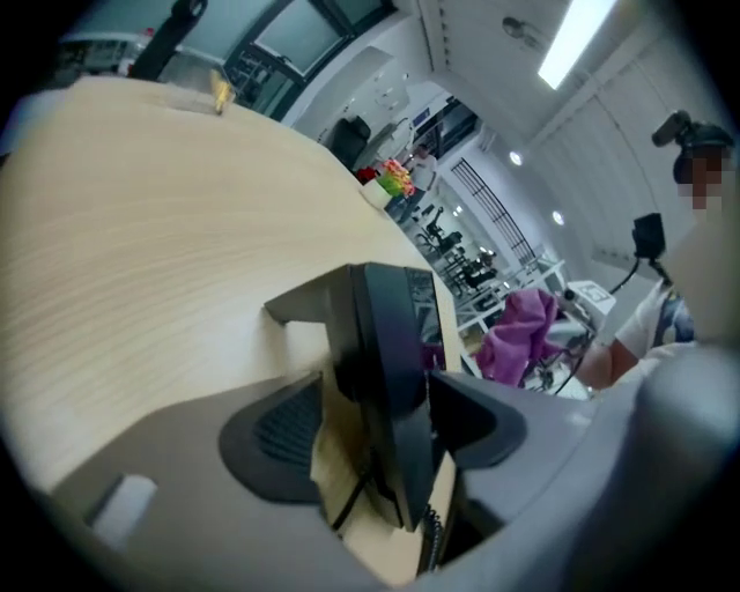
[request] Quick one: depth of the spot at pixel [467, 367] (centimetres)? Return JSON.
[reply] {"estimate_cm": 228.8}
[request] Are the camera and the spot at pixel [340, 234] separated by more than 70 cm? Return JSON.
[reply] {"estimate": false}
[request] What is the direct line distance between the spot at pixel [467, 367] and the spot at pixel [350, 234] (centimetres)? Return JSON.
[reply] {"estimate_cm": 274.0}
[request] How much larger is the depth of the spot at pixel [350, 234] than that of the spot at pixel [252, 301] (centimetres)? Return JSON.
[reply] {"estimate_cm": 21.7}
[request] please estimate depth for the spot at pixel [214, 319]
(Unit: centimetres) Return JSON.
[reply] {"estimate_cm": 9.4}
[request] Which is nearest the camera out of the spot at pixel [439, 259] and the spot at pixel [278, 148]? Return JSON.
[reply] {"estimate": "spot at pixel [278, 148]"}
